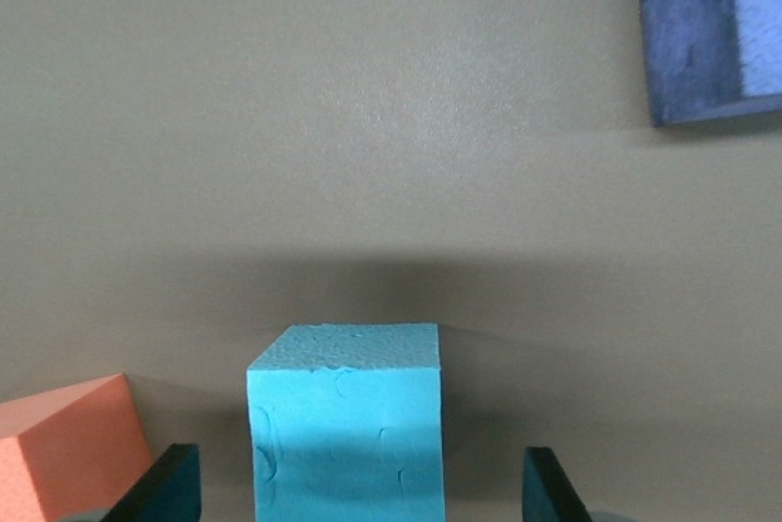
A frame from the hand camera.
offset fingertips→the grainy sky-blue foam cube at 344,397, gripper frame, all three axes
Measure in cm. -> Left 0.5 centimeters / up 2.0 centimeters / back 0.3 centimeters.
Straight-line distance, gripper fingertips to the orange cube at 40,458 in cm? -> Around 10.3 centimeters.
